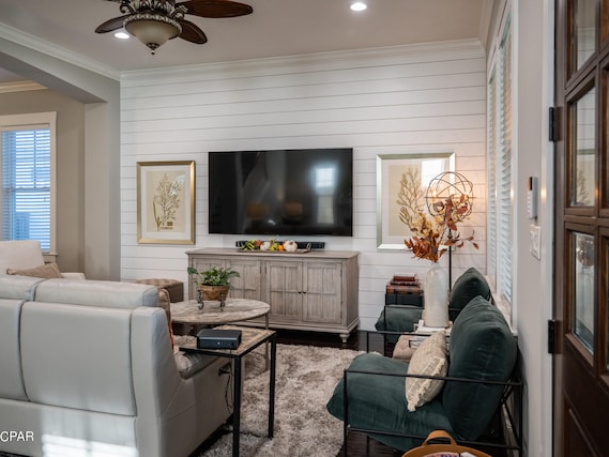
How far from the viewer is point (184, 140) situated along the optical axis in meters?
6.02

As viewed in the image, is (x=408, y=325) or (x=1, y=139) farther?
(x=1, y=139)

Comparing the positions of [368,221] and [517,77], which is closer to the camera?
[517,77]

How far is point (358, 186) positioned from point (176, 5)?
8.88ft

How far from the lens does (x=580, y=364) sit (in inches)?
50.0

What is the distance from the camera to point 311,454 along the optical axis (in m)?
2.57

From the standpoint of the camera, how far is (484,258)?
4.97m

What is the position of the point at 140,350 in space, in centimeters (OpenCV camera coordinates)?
(-70, 52, 211)

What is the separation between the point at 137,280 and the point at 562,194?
5.41m

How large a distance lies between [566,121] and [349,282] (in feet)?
12.0

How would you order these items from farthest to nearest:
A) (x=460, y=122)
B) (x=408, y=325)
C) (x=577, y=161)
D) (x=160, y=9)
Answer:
1. (x=460, y=122)
2. (x=408, y=325)
3. (x=160, y=9)
4. (x=577, y=161)

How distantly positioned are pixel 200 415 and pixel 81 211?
4633mm

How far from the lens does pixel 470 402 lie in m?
2.06

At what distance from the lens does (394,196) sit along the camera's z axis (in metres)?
5.20

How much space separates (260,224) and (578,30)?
4487mm

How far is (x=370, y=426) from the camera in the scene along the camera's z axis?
2219 millimetres

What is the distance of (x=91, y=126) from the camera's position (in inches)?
241

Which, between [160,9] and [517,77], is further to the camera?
[160,9]

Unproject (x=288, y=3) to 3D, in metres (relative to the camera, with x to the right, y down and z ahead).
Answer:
(-0.13, -1.88, 4.11)

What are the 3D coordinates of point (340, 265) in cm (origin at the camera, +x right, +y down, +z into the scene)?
(36, 37, 489)

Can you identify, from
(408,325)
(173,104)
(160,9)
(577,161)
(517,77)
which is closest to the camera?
(577,161)

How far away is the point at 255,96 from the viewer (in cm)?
571

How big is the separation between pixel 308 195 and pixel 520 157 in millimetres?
3307
